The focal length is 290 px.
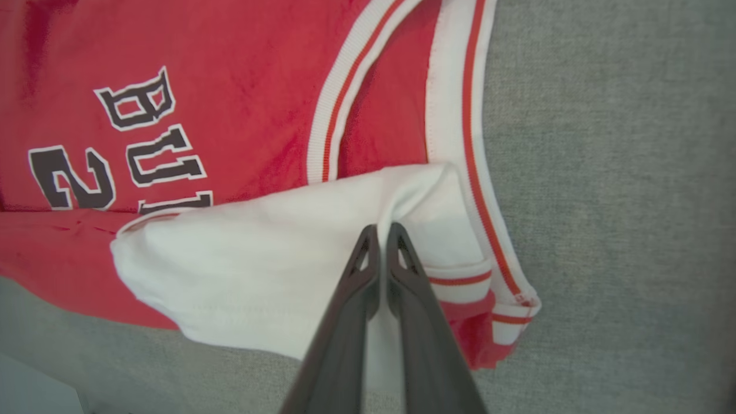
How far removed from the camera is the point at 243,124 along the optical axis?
0.443 feet

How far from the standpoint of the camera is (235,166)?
0.140m

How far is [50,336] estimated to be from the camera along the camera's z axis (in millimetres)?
230

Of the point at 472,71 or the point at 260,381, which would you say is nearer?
the point at 472,71

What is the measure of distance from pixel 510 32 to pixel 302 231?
0.112 meters

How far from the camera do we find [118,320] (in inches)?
7.03

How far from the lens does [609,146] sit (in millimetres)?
108

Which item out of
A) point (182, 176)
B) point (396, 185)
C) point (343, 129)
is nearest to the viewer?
point (396, 185)

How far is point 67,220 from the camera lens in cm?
17.6

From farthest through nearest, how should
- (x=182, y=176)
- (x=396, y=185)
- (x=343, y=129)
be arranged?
1. (x=182, y=176)
2. (x=343, y=129)
3. (x=396, y=185)

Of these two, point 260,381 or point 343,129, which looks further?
point 260,381

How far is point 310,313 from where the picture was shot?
0.349ft

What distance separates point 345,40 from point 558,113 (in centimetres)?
9.0

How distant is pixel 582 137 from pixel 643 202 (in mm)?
34

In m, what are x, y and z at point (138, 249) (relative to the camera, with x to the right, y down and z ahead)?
(-0.092, 0.017, 0.114)

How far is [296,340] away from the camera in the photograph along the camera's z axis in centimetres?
10.8

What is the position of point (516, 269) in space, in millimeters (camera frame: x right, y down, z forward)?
(62, 26, 120)

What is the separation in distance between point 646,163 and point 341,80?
12.4 cm

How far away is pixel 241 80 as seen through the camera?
13.3cm

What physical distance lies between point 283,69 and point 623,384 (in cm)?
20.5

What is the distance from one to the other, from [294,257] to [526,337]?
107 millimetres

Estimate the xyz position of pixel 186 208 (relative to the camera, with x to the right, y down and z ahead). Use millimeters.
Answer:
(-97, 1, 154)

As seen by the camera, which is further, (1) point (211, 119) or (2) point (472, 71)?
(1) point (211, 119)
